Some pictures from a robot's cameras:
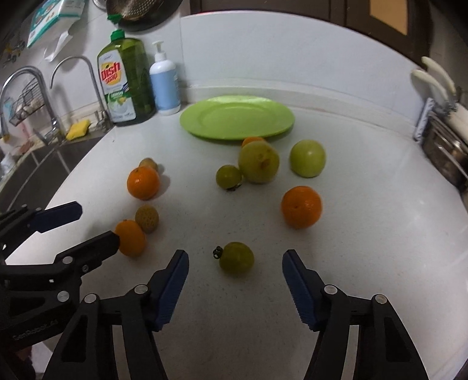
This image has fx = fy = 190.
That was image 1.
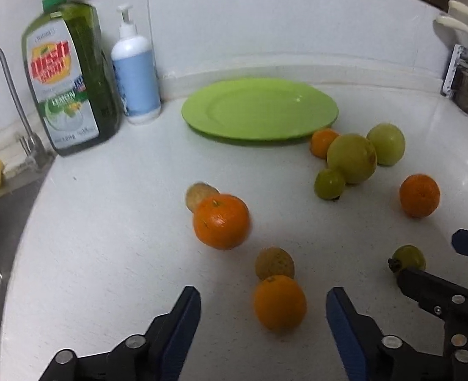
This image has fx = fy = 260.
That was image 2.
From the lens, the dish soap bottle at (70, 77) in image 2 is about 266 millimeters away.
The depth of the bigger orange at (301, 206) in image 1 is 160 millimeters.
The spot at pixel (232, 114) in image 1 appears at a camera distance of 369 millimeters.
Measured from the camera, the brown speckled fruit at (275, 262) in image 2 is 158 millimeters away.
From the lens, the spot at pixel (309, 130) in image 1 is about 336 millimeters away.
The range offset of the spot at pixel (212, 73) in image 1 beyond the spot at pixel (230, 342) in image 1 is 295 millimeters.
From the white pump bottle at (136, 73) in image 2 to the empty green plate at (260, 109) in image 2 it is 188 millimeters.
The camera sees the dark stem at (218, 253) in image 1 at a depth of 145 millimeters.
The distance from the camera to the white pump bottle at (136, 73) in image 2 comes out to 324 millimeters.
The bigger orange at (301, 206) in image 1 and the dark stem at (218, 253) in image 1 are 84 millimeters apart.
